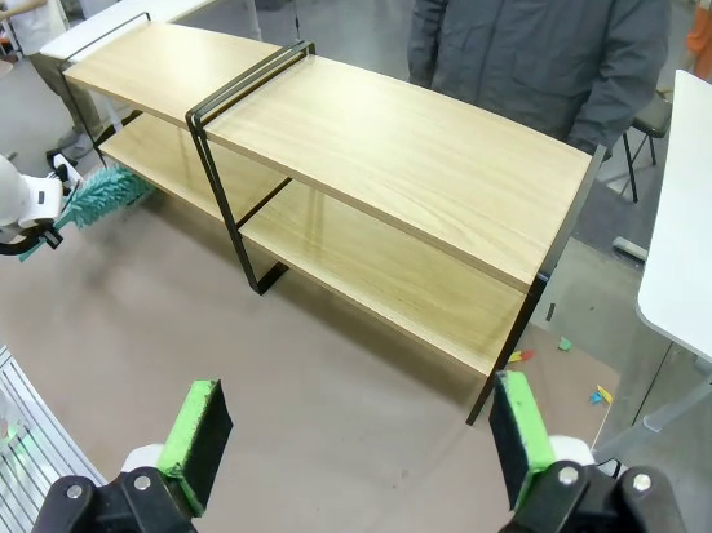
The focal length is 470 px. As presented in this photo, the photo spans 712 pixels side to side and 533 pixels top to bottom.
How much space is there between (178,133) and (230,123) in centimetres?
35.2

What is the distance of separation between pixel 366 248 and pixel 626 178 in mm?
1953

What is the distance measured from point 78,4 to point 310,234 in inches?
234.64

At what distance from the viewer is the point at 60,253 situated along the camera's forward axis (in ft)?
2.80

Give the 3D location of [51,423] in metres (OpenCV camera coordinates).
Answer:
(-0.625, 0.325, 0.775)

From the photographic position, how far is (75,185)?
2.204 feet

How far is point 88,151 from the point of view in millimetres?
2514

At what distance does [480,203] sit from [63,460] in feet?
2.86

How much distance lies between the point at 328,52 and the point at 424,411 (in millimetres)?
2755

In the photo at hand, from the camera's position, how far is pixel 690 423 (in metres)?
1.27

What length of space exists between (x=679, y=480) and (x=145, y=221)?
5.664 ft

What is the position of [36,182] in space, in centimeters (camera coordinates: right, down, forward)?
(-48.7, -13.0, 58.7)

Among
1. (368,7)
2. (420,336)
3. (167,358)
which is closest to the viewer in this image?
(420,336)

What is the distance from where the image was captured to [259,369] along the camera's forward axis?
690 mm

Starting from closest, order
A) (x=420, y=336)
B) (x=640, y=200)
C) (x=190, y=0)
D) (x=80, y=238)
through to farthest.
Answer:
(x=420, y=336), (x=80, y=238), (x=190, y=0), (x=640, y=200)

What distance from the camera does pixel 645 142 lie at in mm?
2179

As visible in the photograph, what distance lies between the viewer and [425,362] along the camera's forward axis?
688mm

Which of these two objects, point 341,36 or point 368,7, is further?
point 368,7

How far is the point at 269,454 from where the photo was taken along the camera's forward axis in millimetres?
611

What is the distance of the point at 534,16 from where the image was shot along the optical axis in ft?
2.17

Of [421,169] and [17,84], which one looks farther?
[17,84]

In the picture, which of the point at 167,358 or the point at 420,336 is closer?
the point at 420,336

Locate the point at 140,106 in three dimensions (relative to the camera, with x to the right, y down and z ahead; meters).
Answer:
(-0.288, -0.216, 0.552)
